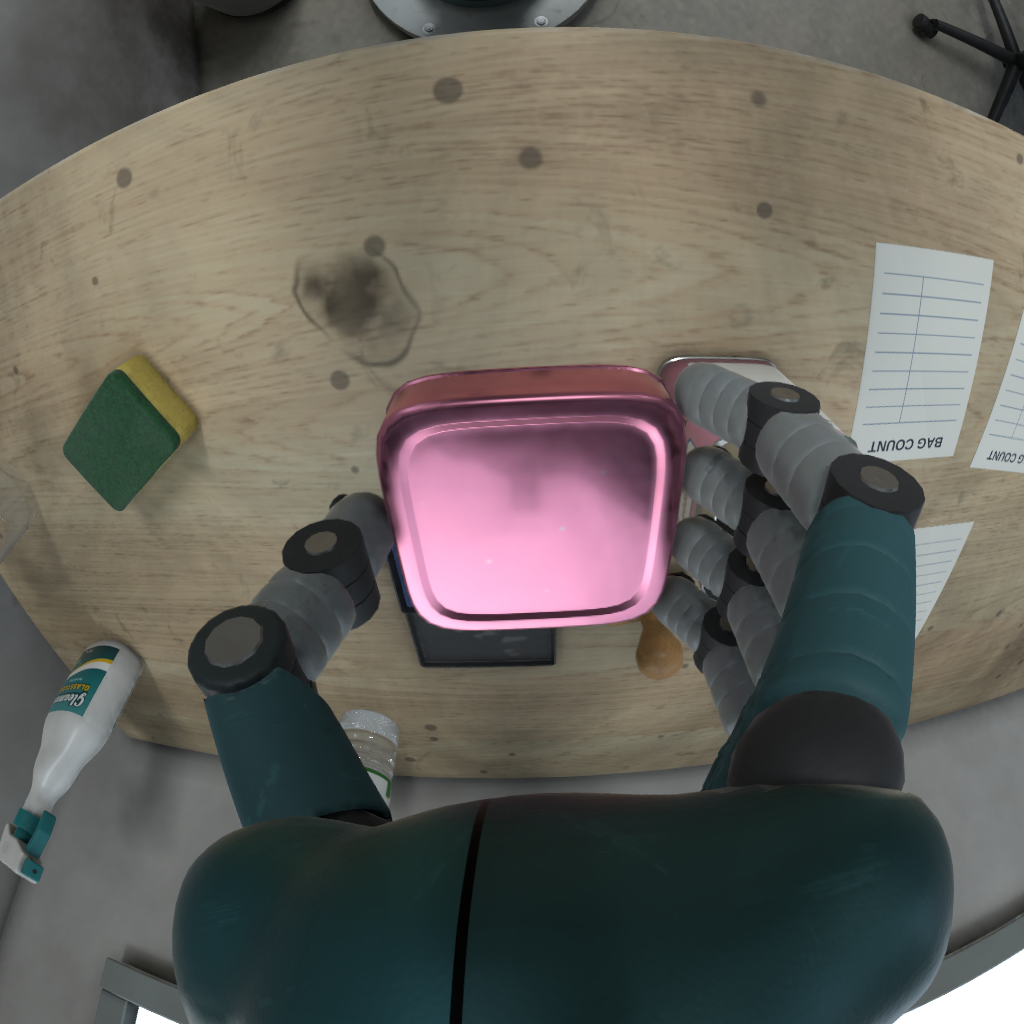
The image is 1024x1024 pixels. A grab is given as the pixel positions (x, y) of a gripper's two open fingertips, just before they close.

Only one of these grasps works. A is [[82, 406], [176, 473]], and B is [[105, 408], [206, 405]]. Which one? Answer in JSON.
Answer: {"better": "A", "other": "finger_hits_object"}

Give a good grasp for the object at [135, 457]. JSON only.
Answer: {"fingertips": [[94, 384], [175, 474]]}

